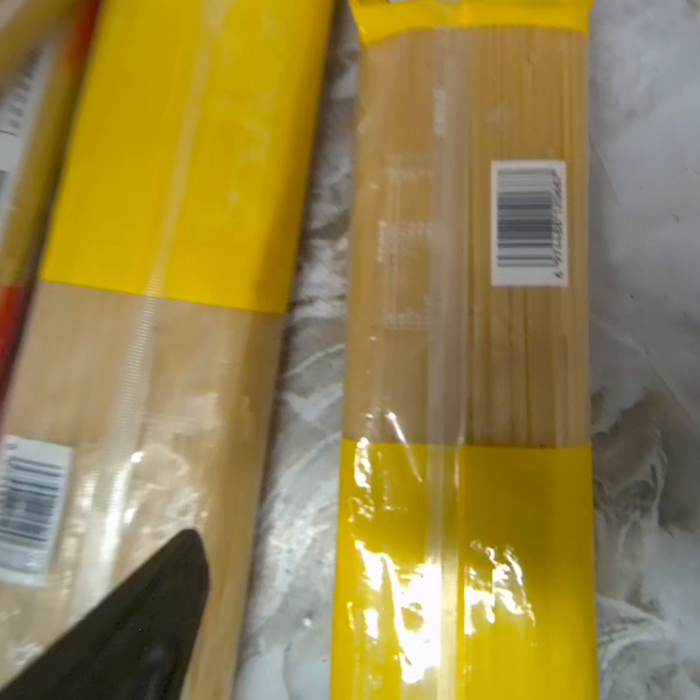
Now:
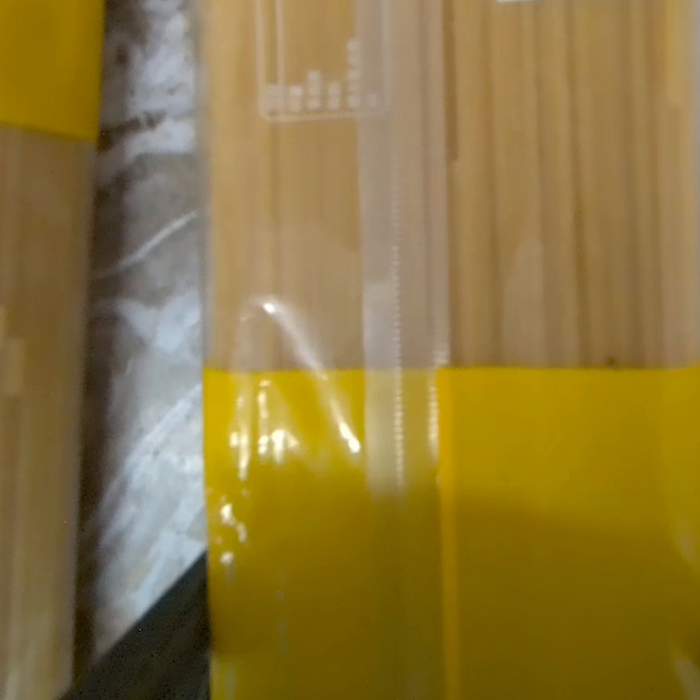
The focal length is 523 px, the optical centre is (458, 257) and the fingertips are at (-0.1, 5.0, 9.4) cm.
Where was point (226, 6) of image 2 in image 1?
[366, 266]
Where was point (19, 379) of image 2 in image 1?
[249, 432]
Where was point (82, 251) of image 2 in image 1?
[276, 368]
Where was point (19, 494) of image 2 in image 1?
[243, 490]
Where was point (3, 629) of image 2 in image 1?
[227, 563]
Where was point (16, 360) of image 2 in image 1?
[249, 422]
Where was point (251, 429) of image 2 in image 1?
[372, 468]
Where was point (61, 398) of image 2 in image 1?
[260, 443]
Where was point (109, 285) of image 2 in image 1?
[281, 384]
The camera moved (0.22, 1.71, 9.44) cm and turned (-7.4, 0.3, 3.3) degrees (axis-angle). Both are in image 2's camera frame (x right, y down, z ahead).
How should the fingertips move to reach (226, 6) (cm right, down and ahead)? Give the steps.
Same point in image 1: (366, 266)
Lens distortion: small, but non-square pixels can throw off triangulation
Estimated depth ≈ 7.5 cm
Right of the camera ≈ -3.3 cm
Down from the camera ≈ -3.4 cm
Offset = (right, down, depth) - fingertips = (-3.3, -3.4, 7.5) - (-0.1, 5.0, 9.4) = (-3.2, -8.4, -1.9) cm
If I closed now, would that point be between the fingertips? no
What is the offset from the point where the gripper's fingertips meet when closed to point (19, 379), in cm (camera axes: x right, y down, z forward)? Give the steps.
Same point in image 1: (249, 432)
Lens distortion: small
With the camera's turn undone = (249, 432) rotated by (7.4, -0.3, -3.3) degrees = (261, 371)
Disparity in x = 261 - 19 = 242 px
Pixels from centre = 261 - 458 = -197 px
Depth = (focal length · move right - pixels from centre · move ahead) / disparity = (523 · 0.22 - (-197) · 9.44) / 242 = (115.06 - (-1859.68)) / 242 = 1974.74 / 242 = 8.2 cm
Right of the camera = (x - centre x) · depth / focal length = (19 - 458) · 8.2 / 523 = -6.9 cm
Down from the camera = (y - centre y) · depth / focal length = (379 - 257) · 8.2 / 523 = 1.9 cm
Offset = (right, down, depth) - fingertips = (-6.9, 1.9, 8.2) - (-0.1, 5.0, 9.4) = (-6.8, -3.1, -1.2) cm
If I closed now, would that point be between the fingertips? no
